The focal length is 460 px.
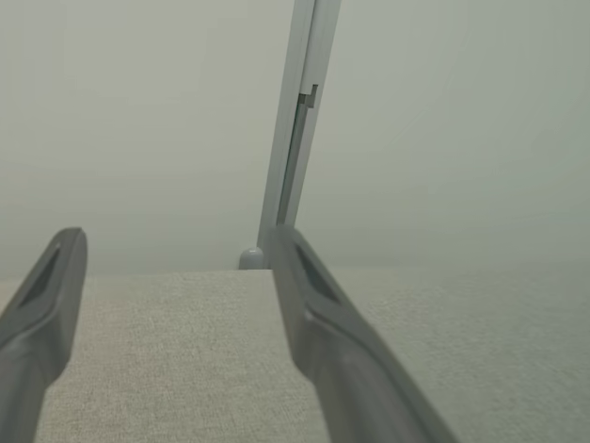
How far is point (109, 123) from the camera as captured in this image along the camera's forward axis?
593mm

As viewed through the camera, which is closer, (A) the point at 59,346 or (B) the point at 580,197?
(A) the point at 59,346

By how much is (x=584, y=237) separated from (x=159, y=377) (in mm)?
999

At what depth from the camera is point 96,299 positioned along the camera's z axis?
1.143 feet

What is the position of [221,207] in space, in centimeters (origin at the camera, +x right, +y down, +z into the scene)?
(-11.3, -2.2, 71.7)

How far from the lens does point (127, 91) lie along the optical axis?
23.09 inches

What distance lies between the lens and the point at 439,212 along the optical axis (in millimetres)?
892

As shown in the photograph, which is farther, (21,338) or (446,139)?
(446,139)

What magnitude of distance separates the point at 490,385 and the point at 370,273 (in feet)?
0.51

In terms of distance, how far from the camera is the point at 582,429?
32.0 cm

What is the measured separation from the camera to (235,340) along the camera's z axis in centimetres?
33.0

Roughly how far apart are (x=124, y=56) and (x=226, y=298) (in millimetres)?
374

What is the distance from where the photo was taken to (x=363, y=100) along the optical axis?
745mm

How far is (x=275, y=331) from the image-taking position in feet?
1.15

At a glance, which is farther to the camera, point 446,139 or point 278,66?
point 446,139

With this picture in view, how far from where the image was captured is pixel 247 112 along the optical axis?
0.67 meters

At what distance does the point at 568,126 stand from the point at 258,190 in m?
0.56

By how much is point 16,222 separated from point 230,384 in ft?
1.57

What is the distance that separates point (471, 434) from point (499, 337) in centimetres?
12.5

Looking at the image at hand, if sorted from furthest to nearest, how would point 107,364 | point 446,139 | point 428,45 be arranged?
1. point 446,139
2. point 428,45
3. point 107,364

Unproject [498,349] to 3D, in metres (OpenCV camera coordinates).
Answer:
(0.148, 0.095, 0.384)

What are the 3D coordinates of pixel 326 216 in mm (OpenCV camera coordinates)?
(50, -9, 813)

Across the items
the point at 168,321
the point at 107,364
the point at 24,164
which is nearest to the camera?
the point at 107,364
